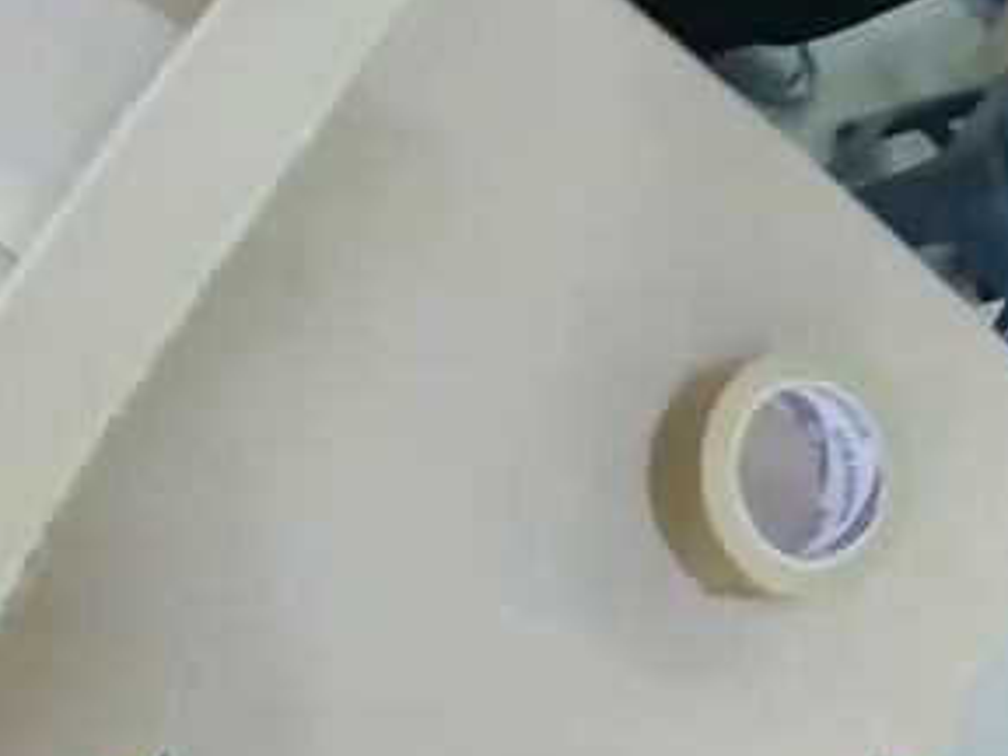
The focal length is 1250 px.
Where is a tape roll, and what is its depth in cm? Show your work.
Location: (761, 540)
Endpoints: (773, 355), (773, 596)
Size in pixels = 596 - 355 = 241 px
True size ≈ 10.3 cm
Distance from the camera = focal length · true size / size in pixels = 1250 · 10.3 / 241 = 53.4 cm
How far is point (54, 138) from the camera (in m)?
0.487
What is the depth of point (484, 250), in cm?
54.0
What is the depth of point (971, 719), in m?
1.653
